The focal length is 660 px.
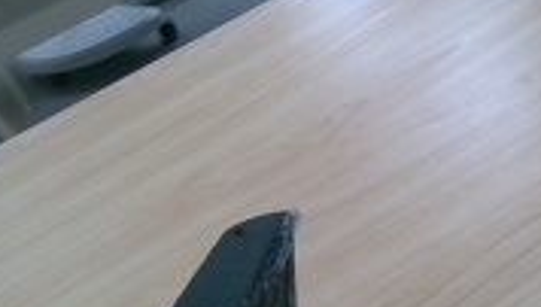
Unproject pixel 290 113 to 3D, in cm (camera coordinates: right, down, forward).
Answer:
(1.4, -2.4, 42.2)

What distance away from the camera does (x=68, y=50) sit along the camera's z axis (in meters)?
1.907

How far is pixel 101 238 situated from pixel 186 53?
193 millimetres

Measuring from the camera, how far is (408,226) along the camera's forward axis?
311 millimetres

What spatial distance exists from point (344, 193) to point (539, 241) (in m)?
0.108

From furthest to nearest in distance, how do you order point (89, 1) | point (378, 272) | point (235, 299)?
point (89, 1) > point (378, 272) > point (235, 299)

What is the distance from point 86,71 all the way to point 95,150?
1.588 metres

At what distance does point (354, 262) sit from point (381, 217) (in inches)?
1.17

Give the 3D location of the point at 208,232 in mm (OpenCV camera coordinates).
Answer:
(-32, 43, 363)

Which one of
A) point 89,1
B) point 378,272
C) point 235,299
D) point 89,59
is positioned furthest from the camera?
point 89,59

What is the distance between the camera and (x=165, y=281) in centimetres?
34.7

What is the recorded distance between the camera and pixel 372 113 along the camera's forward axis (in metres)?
0.390

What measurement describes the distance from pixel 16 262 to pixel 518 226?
0.938ft

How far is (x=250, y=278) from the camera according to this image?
0.275 feet

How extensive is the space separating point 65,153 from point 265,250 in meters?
0.415

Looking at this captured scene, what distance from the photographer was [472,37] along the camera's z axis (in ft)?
1.357

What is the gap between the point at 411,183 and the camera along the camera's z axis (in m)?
0.333

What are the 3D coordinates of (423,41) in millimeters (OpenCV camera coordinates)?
(101, -73, 431)

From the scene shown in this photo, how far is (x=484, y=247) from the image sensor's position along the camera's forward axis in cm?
28.3

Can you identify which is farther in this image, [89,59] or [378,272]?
[89,59]

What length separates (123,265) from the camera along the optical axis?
36.8 cm
